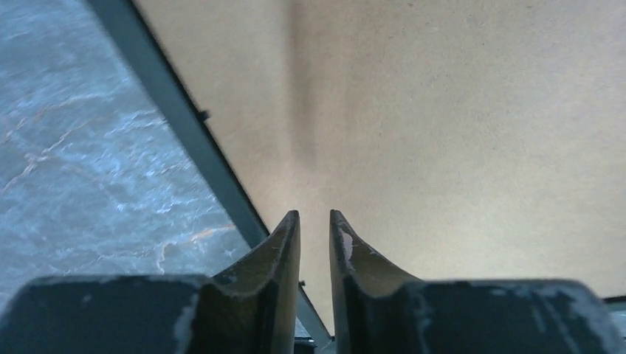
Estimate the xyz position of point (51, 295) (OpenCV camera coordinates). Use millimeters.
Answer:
(-28, 12, 33)

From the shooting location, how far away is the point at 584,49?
14.3 centimetres

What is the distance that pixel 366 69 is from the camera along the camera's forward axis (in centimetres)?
15.0

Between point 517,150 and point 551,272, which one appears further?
point 551,272

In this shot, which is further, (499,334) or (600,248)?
(600,248)

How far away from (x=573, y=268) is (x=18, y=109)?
14.56 inches

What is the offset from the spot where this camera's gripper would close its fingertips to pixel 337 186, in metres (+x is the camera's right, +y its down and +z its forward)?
(0.014, -0.014, 0.044)

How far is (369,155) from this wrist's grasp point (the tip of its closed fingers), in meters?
0.05

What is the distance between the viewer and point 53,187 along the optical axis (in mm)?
197

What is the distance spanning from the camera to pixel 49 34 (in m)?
0.14

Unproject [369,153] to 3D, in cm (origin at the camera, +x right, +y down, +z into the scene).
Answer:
(2.9, -1.4, 17.9)

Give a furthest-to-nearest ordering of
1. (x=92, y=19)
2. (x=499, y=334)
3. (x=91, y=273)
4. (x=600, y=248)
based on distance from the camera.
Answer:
(x=91, y=273) > (x=600, y=248) > (x=92, y=19) > (x=499, y=334)

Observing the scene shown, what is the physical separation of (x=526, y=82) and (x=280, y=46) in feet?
0.39

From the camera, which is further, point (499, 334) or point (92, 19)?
point (92, 19)

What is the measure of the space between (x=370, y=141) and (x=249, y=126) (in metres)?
0.07

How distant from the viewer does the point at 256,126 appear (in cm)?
16.9

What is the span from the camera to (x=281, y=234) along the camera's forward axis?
0.11m

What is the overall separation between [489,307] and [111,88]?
0.597 ft

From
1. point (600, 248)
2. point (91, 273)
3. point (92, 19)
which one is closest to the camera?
point (92, 19)

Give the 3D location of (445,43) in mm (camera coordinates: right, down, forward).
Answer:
(57, -60, 142)

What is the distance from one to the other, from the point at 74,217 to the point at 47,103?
0.09m

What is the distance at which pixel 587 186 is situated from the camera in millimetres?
191

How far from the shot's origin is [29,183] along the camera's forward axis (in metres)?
0.20

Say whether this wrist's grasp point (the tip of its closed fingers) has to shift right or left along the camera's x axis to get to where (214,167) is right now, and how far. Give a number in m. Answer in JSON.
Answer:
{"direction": "left", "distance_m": 0.058}

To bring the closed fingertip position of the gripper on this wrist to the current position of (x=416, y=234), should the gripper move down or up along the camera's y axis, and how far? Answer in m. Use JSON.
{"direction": "down", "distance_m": 0.020}

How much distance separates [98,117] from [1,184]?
0.09m

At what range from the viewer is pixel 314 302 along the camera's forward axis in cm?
27.5
